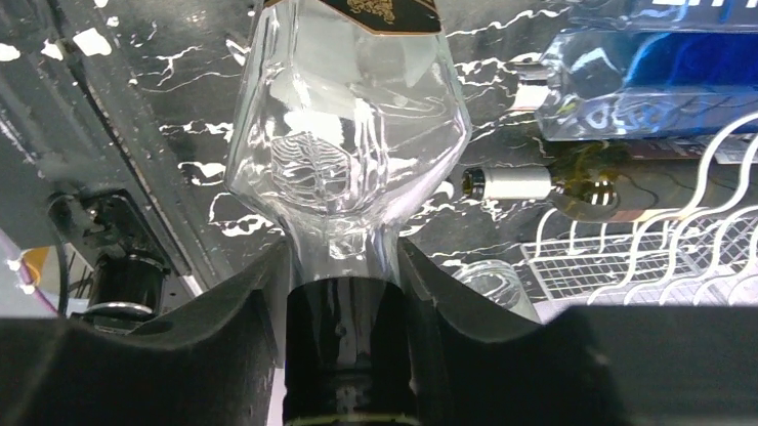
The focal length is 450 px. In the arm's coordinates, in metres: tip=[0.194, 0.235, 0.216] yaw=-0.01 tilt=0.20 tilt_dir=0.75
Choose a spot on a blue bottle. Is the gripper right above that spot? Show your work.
Blue bottle: at (619, 85)
Going straight down, the gripper lands at: (295, 14)
Gap right in the picture ≈ 0.205 m
Gap up in the picture ≈ -0.031 m
Picture right, in the arm's axes = (cos(yaw), sin(yaw)) = (cos(-0.01), sin(-0.01)) = (1.000, -0.010)
Picture up, in the arm's axes = (-sin(yaw), cos(yaw)) = (0.010, 1.000)
Move = gap right · picture right + gap up · picture up = 0.205 · (1.000, -0.010) + (-0.031) · (0.010, 1.000) = (0.205, -0.033) m
Target = tip + move = (0.194, 0.235) + (0.205, -0.033) = (0.399, 0.202) m
Distance to move = √(0.205² + (-0.033)²) = 0.208 m
Lined up (within 0.02 m)? 0.208 ≥ 0.02, so no
